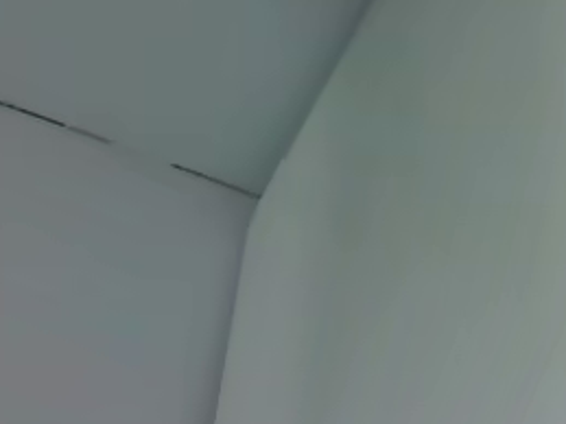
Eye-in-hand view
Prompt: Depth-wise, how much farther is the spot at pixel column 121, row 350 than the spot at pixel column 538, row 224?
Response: About 0.587 m.

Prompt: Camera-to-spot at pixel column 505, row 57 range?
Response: 0.769 m.

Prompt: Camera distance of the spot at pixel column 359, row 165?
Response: It's about 1.024 m away.

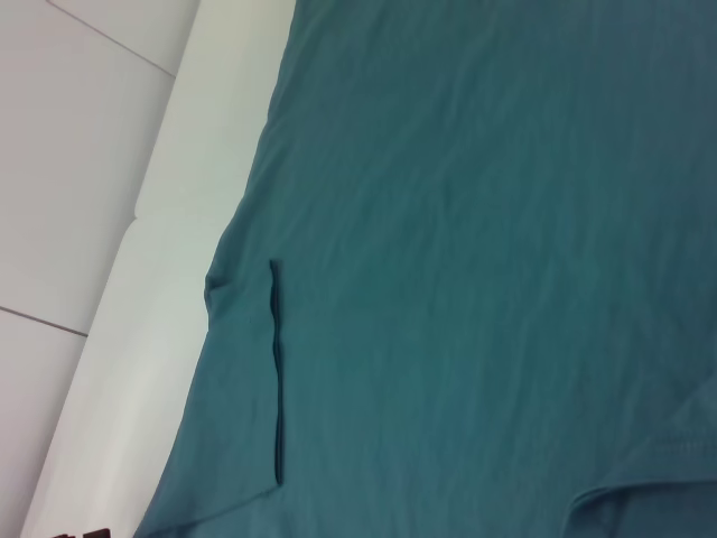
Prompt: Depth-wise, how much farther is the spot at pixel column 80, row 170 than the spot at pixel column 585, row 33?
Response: About 0.475 m.

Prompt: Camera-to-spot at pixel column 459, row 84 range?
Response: 0.458 m.

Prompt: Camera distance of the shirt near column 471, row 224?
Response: It's about 0.399 m away.

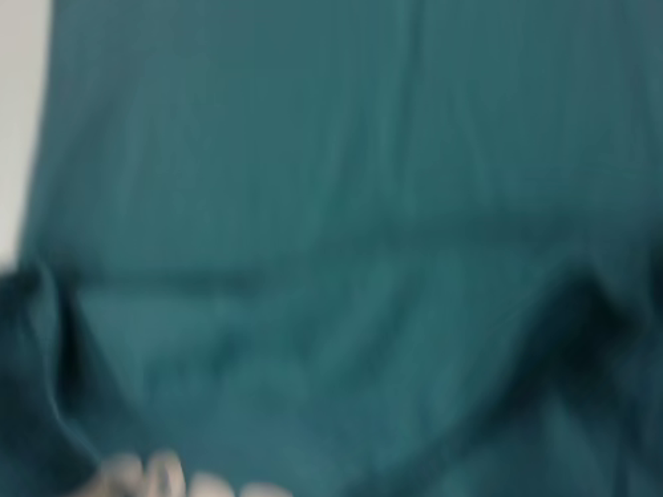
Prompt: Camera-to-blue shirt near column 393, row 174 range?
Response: 0.364 m.

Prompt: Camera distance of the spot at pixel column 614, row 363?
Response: It's about 0.277 m away.

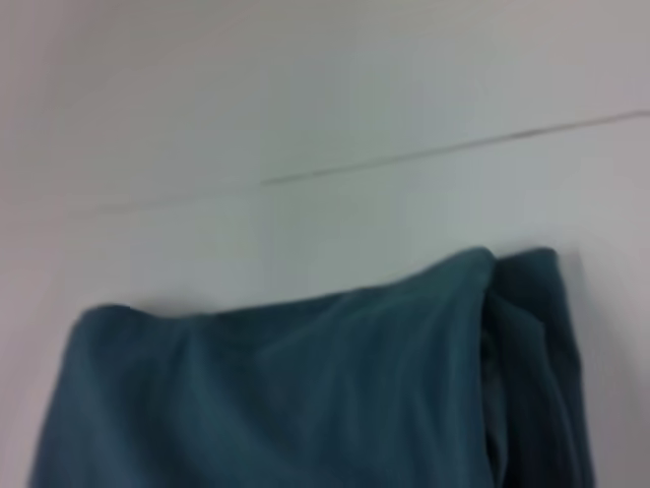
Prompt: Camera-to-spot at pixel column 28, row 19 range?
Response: 0.675 m.

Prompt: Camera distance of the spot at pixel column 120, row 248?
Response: It's about 0.400 m away.

